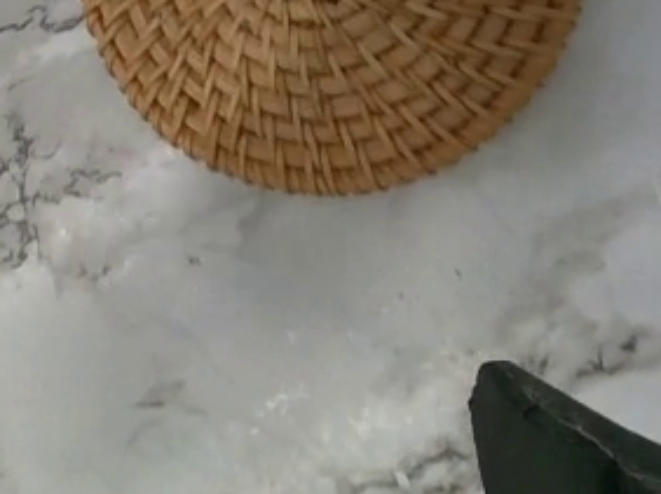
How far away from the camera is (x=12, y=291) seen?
220 mm

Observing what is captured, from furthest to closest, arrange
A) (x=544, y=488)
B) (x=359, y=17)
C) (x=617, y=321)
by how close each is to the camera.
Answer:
(x=617, y=321) → (x=359, y=17) → (x=544, y=488)

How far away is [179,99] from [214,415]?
7.9 centimetres

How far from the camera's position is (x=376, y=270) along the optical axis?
203 mm

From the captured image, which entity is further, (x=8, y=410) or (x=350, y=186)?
(x=8, y=410)

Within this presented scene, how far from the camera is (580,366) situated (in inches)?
7.95

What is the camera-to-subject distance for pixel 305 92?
184 mm

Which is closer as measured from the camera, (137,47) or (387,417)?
(137,47)

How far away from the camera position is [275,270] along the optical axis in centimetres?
20.6

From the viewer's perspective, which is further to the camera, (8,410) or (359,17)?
(8,410)

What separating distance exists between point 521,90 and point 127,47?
0.258 feet

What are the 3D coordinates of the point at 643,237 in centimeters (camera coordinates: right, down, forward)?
(6.2, -0.2, 19.1)

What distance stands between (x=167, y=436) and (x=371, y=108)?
98 millimetres

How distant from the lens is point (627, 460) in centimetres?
10.1

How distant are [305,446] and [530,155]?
0.281ft

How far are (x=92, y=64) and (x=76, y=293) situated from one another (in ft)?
0.182

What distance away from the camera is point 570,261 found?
195 mm

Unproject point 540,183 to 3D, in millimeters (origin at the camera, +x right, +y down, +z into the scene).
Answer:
(42, -13, 191)

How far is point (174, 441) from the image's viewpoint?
225 mm

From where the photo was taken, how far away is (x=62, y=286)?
217 millimetres

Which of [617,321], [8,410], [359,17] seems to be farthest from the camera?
[8,410]

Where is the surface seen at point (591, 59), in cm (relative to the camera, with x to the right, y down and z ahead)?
(5.0, -3.6, 18.2)

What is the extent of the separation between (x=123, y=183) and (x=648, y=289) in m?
0.115
